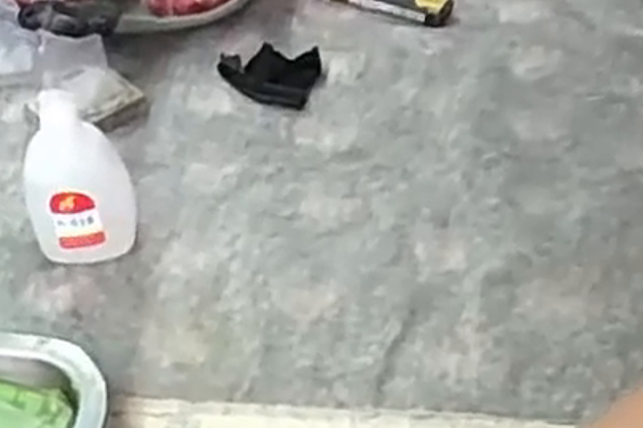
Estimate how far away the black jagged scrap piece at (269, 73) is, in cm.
55.1
